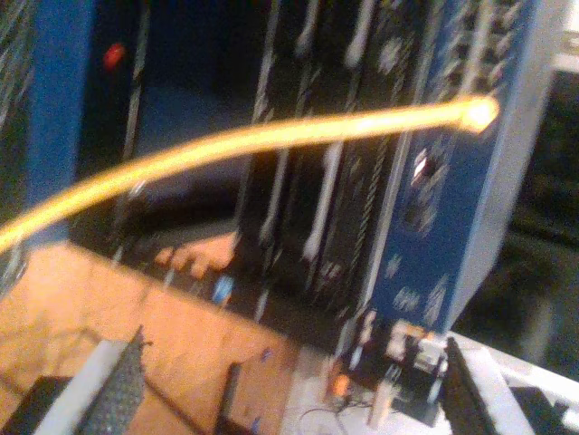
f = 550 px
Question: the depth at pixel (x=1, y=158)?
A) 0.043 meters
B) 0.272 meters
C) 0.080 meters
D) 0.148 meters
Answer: B

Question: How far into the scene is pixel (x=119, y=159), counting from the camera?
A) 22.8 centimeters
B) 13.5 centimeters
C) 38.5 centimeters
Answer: C

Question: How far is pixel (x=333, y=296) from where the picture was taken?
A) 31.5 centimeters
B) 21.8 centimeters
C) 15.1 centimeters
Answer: A

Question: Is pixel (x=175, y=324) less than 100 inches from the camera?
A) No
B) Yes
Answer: B

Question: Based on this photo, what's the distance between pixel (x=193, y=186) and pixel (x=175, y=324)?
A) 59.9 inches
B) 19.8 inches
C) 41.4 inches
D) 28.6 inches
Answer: C

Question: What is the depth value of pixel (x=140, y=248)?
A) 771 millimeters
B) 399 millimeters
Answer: B

